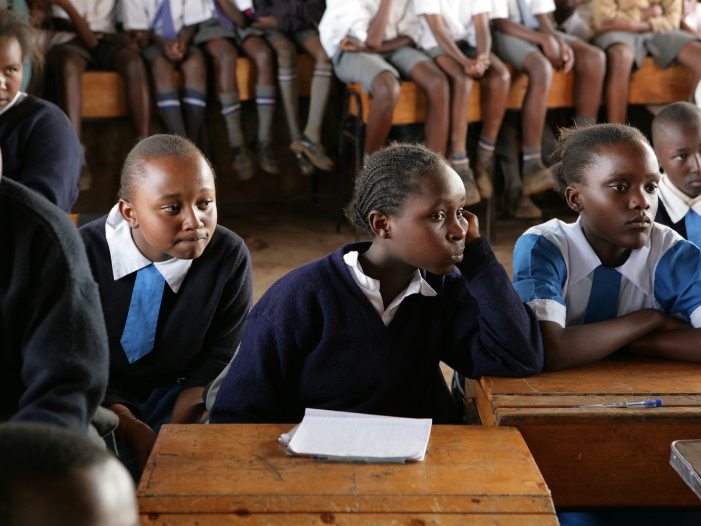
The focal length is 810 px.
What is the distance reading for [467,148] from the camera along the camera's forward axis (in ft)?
14.4

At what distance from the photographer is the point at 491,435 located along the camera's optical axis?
4.20 ft

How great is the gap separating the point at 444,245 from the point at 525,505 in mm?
581

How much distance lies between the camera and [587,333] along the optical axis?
1607 millimetres

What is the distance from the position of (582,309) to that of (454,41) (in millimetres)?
2741

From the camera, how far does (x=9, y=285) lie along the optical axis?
41.5 inches

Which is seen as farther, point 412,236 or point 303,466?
point 412,236

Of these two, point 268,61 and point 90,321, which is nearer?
point 90,321

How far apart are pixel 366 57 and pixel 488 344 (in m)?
2.74

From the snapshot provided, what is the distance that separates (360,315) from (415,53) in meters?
2.80

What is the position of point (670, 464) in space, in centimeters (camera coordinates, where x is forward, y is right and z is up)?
(129, 51, -32)

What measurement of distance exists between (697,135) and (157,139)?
1491 millimetres

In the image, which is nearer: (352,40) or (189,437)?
(189,437)

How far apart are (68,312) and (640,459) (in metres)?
0.97

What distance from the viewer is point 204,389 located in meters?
1.74

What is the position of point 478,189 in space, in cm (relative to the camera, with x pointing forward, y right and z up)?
(419, 67, 38)

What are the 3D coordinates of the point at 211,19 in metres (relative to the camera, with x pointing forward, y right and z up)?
(4.38, -0.75, 1.31)

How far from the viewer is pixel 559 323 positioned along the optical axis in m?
1.63

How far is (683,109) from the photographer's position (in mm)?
2310

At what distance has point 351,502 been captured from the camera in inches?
41.7

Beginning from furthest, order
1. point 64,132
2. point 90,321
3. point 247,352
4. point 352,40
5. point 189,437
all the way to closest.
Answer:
point 352,40 → point 64,132 → point 247,352 → point 189,437 → point 90,321

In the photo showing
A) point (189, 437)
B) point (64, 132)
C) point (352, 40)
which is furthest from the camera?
point (352, 40)

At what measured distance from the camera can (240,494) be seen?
42.8 inches
